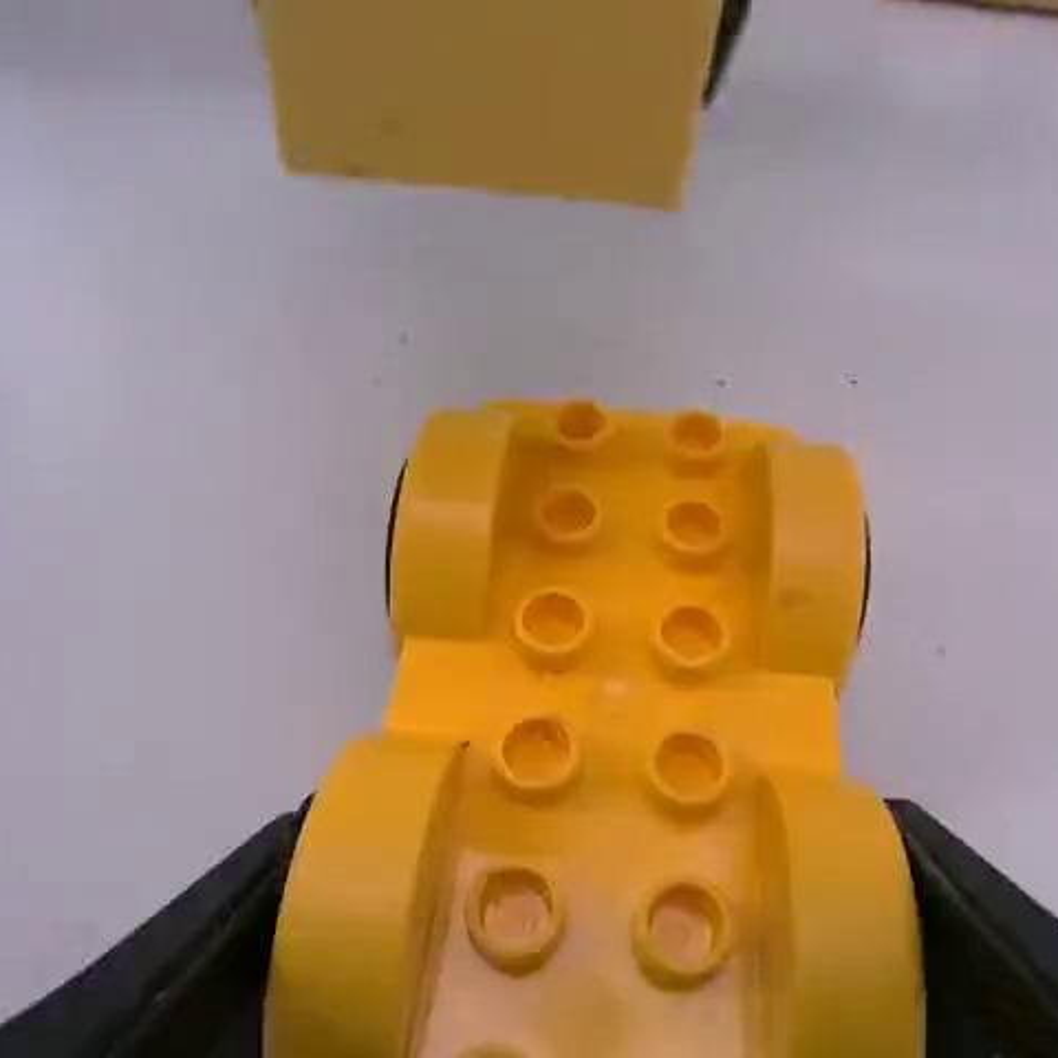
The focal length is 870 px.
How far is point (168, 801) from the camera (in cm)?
11.0
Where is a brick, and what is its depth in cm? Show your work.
Position in the image: (481, 102)
Edge pixels: (276, 105), (706, 105)
Span in the image = 706 − 276 = 430 px
Real span ≈ 3.2 cm
Distance from the camera = focal length × real span ÷ span in the image = 870 × 3.2 ÷ 430 = 6.5 cm
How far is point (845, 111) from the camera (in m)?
0.27
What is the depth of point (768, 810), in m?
0.09
